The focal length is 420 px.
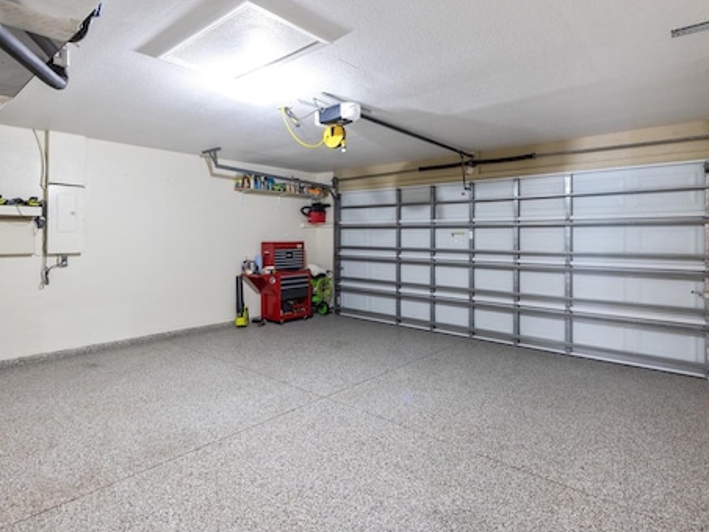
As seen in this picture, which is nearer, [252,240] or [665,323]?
[665,323]

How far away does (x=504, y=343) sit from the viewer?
209 inches

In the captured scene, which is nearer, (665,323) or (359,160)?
(665,323)

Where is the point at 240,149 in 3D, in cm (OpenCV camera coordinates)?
(-143, -146, 510)

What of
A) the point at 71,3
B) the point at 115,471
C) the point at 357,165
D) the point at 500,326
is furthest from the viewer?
the point at 357,165

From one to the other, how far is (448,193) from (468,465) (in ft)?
13.1

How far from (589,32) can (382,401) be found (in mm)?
2690

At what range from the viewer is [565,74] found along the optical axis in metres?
2.83

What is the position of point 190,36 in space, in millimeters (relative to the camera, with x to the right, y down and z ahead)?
(-874, -1217, 2123)

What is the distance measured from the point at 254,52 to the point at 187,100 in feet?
3.78

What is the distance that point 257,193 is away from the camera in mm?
6118

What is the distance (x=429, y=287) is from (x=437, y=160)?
5.70 feet

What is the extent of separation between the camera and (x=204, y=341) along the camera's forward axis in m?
4.98

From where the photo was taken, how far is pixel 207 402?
10.4 ft

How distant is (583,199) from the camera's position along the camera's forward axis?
475 centimetres

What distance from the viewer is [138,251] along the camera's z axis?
15.8 feet

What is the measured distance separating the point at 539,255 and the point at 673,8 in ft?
10.8

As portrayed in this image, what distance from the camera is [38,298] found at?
405cm

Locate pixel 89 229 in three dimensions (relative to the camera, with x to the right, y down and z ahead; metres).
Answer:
(-2.88, -0.41, 4.41)

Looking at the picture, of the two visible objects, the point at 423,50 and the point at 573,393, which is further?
the point at 573,393

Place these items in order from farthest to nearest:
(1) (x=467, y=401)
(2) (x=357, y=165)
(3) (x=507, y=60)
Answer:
(2) (x=357, y=165) → (1) (x=467, y=401) → (3) (x=507, y=60)

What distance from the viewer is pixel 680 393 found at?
3683 mm

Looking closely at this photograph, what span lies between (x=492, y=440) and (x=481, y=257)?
3145 millimetres
